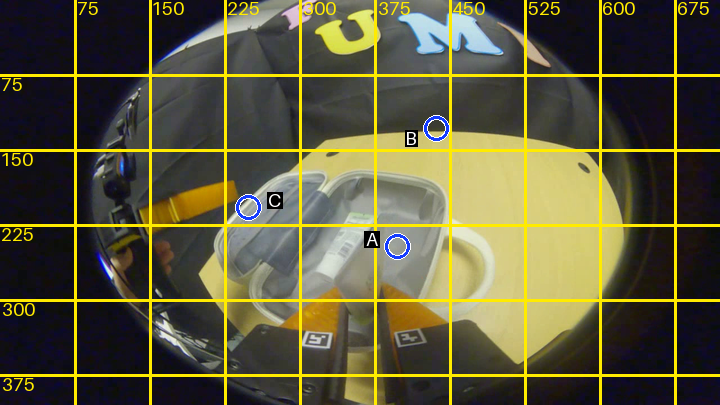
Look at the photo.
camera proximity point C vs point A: Point A
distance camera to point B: 628 mm
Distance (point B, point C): 737 mm
